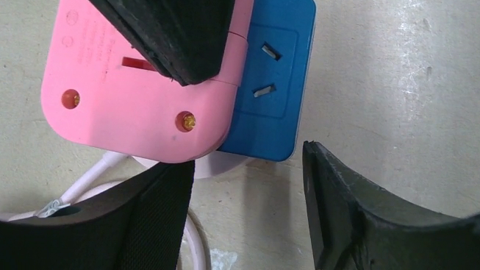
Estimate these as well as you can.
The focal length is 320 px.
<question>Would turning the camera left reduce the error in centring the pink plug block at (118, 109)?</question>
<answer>Yes</answer>
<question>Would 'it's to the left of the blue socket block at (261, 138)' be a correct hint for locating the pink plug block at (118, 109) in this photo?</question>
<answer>Yes</answer>
